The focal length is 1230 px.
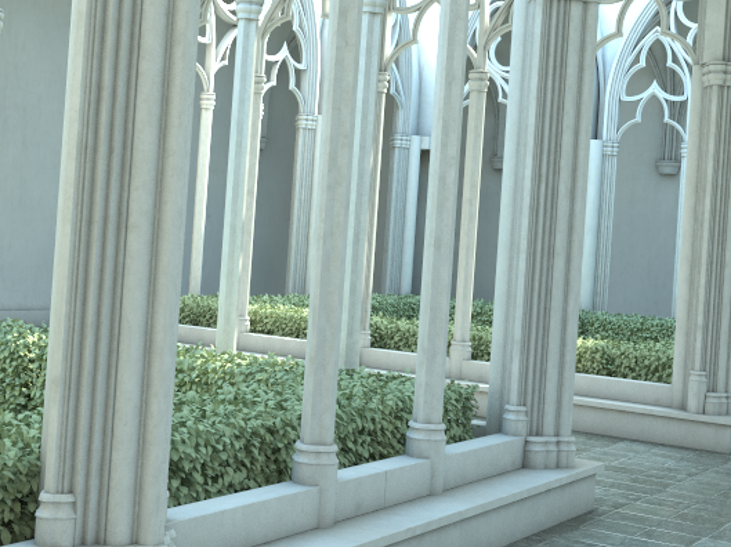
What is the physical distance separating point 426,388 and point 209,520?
7.50ft

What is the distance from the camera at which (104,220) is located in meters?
5.13

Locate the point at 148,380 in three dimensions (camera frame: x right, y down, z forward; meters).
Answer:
(-0.92, 0.45, 5.22)

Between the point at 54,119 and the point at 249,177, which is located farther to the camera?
the point at 54,119

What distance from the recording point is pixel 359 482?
23.2 feet

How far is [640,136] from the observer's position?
87.6 feet

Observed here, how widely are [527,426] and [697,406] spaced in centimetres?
452

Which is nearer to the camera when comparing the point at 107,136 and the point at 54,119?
the point at 107,136

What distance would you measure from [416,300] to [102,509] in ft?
59.8

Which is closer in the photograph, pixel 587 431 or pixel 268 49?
pixel 587 431

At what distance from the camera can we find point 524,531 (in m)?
8.40

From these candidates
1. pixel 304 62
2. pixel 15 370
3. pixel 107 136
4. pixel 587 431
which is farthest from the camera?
pixel 304 62

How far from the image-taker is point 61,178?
5.40m

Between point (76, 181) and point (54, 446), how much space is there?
111cm

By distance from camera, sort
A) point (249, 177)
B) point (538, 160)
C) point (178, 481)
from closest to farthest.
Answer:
point (178, 481)
point (538, 160)
point (249, 177)

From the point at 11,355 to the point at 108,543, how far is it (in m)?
5.90

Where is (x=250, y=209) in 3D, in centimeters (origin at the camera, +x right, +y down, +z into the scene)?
(-154, -87, 1644)

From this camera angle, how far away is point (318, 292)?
672cm

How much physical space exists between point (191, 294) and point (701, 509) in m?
10.3

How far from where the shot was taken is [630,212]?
26789mm

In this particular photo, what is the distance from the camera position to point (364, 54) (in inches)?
396

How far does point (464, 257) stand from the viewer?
14701mm

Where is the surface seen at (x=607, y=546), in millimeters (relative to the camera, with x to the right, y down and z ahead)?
(1619, 1826, 8322)
